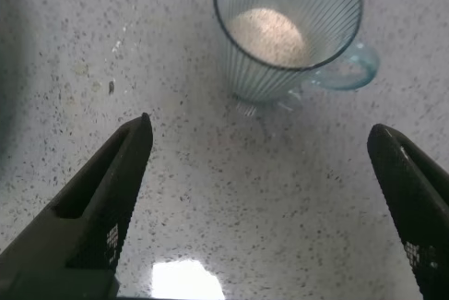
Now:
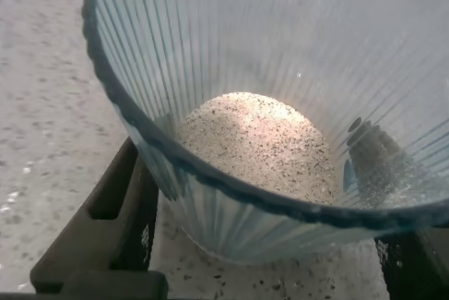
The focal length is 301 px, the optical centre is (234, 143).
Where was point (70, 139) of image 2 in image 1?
[148, 13]
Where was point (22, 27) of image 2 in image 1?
out of view
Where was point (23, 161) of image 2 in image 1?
[122, 23]
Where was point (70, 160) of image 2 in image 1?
[148, 26]
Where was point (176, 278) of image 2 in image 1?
[203, 103]
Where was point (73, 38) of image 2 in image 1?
out of view
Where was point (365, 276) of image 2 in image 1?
[312, 124]
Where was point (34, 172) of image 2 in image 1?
[128, 30]
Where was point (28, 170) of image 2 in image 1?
[125, 29]
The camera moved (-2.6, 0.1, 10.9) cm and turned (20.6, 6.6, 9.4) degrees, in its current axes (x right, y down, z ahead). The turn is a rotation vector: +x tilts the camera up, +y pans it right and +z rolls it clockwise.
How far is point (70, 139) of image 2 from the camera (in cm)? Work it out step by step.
In image 1: (148, 13)
Lens distortion: small
With the camera's turn undone = (148, 13) rotated by (-20.6, -6.6, -9.4) degrees = (106, 143)
Disparity in x = 106 - 70 = 36 px
Pixels from centre = 106 - 234 = -128 px
Depth = (focal length * move right - pixels from centre * move ahead) / disparity = (301 * (-2.6) - (-128) * 10.9) / 36 = (-782.6 - (-1395.2)) / 36 = 612.6 / 36 = 17.0 cm
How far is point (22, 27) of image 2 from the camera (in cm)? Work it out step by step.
In image 1: out of view, so can't triangulate
Estimated depth ~ 19.5 cm
